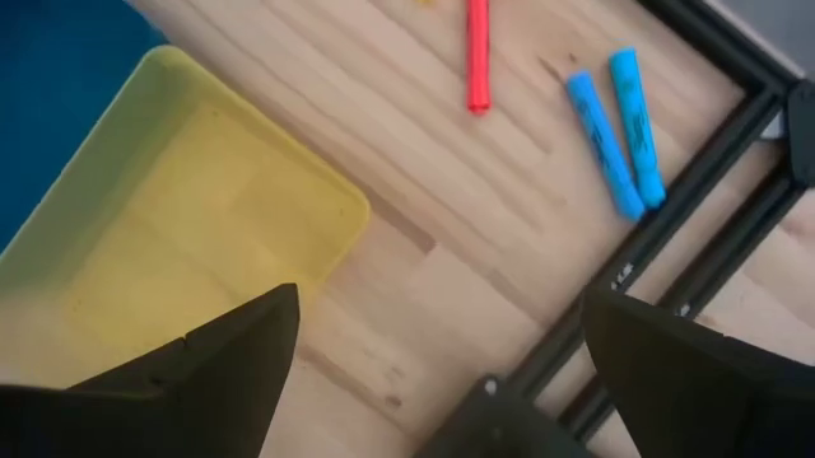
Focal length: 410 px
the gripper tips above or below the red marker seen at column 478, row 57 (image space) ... below
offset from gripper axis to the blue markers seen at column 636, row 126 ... right 169 mm, up 21 mm
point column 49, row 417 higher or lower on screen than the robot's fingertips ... lower
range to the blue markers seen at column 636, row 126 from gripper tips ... 284 mm
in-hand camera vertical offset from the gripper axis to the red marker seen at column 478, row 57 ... up 71 mm
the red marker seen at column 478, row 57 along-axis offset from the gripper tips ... 250 mm
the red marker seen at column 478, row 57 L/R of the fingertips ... right
